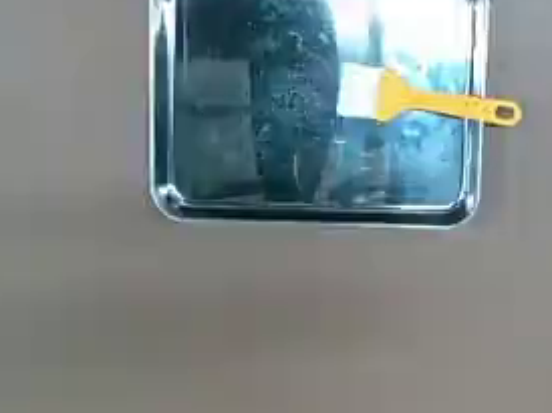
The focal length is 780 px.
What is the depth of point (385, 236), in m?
0.651
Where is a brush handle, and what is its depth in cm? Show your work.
Location: (462, 105)
Endpoints: (407, 100), (521, 115)
Apparent span = √((521 − 407)² + (115 − 100)²) = 115 px
Physical span ≈ 9.3 cm
Distance = focal length × physical span ÷ apparent span = 780 × 9.3 ÷ 115 = 63.1 cm
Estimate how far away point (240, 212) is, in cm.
64.3
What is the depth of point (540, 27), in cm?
63.1
